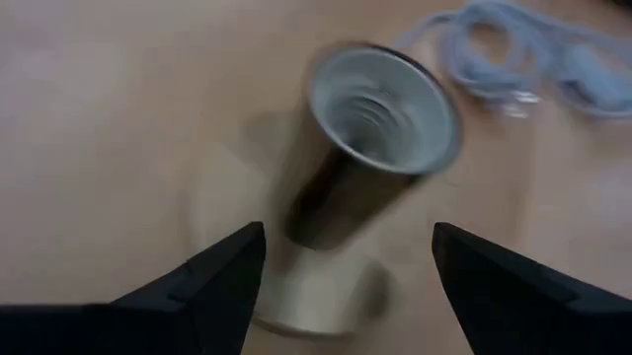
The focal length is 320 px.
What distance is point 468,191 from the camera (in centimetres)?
17.5

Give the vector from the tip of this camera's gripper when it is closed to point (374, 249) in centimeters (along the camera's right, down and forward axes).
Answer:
(1.5, 1.2, 3.2)

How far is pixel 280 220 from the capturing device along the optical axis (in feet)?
0.445

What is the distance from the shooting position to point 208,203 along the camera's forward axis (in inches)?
5.10

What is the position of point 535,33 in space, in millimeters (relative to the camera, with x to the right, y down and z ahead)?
(182, -123, 264)

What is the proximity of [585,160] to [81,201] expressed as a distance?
0.288 meters

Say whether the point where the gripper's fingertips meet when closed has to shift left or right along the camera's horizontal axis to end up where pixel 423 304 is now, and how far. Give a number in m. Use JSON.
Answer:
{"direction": "right", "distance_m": 0.035}

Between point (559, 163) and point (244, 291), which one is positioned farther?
point (559, 163)

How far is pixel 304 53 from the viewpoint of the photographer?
19.0 cm

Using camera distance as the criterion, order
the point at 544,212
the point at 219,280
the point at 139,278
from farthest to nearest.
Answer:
the point at 544,212 → the point at 139,278 → the point at 219,280

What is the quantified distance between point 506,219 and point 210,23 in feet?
0.648

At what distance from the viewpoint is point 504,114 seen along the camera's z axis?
0.705ft

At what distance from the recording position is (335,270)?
0.432 feet

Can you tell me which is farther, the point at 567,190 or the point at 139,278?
the point at 567,190

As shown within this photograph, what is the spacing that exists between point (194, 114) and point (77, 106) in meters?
0.046

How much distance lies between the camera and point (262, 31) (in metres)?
0.189

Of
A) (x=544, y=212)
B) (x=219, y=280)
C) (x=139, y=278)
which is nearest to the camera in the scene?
(x=219, y=280)

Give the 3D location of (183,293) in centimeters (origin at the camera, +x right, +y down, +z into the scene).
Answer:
(-2.6, 2.2, 6.1)

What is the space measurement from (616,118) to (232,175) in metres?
0.295

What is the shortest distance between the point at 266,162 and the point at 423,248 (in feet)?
0.274

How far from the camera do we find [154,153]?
0.437 ft

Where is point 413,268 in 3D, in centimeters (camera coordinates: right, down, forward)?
(4.3, 4.0, 14.3)

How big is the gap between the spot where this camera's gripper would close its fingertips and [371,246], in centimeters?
3.7

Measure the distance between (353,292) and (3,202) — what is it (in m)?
0.129

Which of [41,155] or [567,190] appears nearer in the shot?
[41,155]

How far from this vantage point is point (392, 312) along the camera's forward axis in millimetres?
131

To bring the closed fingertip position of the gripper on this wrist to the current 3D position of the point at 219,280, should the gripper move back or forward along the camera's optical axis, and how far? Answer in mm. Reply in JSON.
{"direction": "back", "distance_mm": 39}
